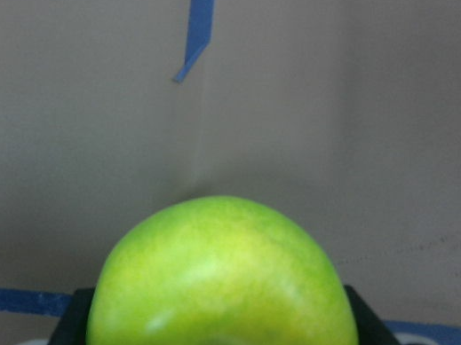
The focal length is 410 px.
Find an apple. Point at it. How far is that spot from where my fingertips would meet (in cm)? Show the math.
Where the fingertips would meet: pixel (211, 299), depth ≈ 16.0 cm
Apple: pixel (217, 280), depth ≈ 12.1 cm
Forward = object depth - fingertip depth = 12.1 - 16.0 = -3.9 cm
Right of the fingertips ≈ -0.1 cm
Down from the fingertips ≈ -1.9 cm
Total distance = √(forward² + right² + down²) = √((-3.9)² + (-0.1)² + (-1.9)²) = 4.3 cm
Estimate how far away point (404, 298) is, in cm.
17.7
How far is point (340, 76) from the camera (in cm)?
17.4
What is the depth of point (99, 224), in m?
0.17
